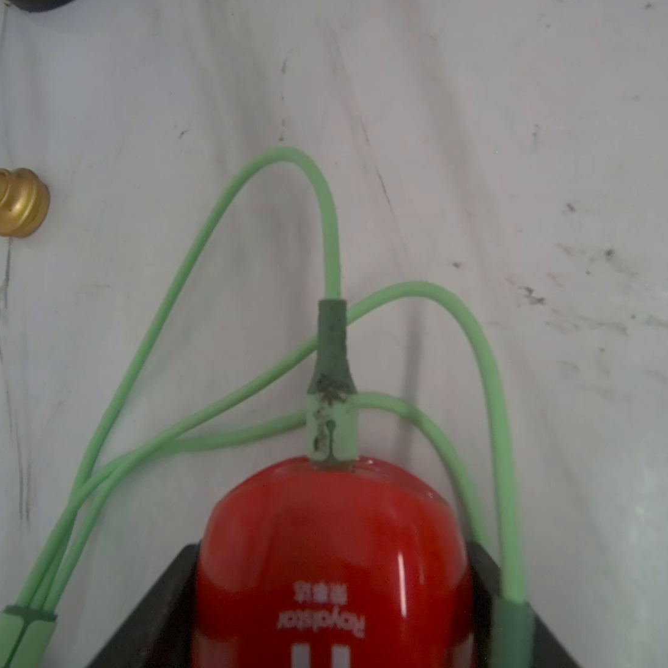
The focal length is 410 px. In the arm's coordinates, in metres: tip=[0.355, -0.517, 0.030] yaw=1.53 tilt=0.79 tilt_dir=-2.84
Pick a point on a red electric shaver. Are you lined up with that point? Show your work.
Red electric shaver: pixel (336, 580)
Spot straight below the gripper: (336, 569)
Gap right in the image ≈ 0.011 m
Gap up in the image ≈ 0.005 m, ignoring height (the point only appears below the landing spot because of the viewpoint)
Image right, in the arm's axes = (cos(yaw), sin(yaw)) = (cos(1.53), sin(1.53)) = (0.041, 0.999)
Image up, in the arm's axes = (-sin(yaw), cos(yaw)) = (-0.999, 0.041)
Move = gap right × image right + gap up × image up = 0.011 × (0.041, 0.999) + 0.005 × (-0.999, 0.041) = (-0.005, 0.011) m
New position = tip + move = (0.355, -0.517) + (-0.005, 0.011) = (0.350, -0.506) m
Length of the move = √((-0.005)² + 0.011²) = 0.012 m
Lined up (within 0.02 m)? 0.012 < 0.02, so yes
